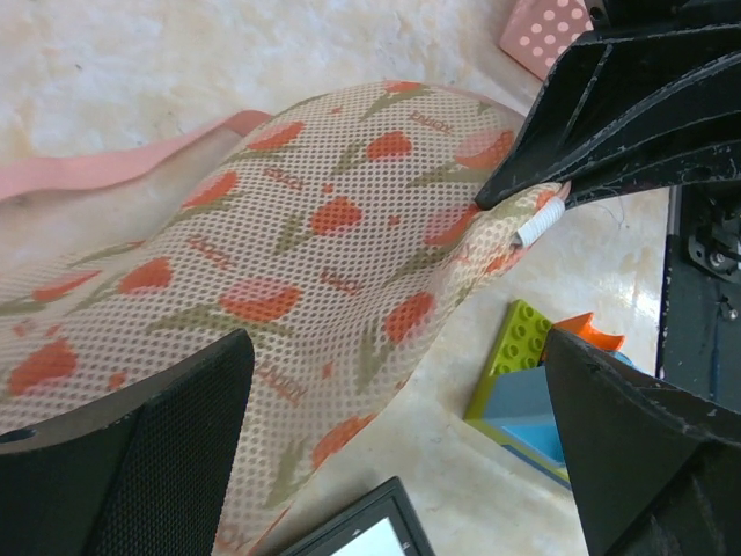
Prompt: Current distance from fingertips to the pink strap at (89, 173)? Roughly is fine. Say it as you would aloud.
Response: nine inches

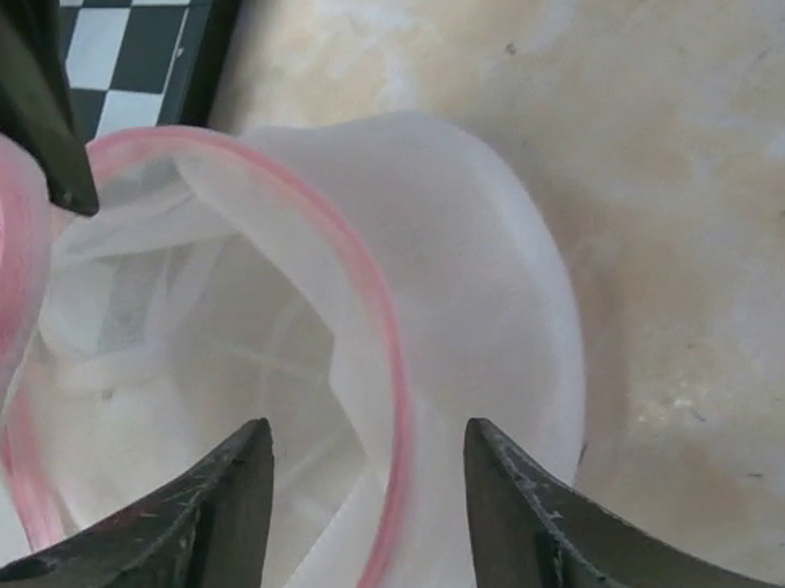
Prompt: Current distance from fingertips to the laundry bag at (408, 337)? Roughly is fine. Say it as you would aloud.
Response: two inches

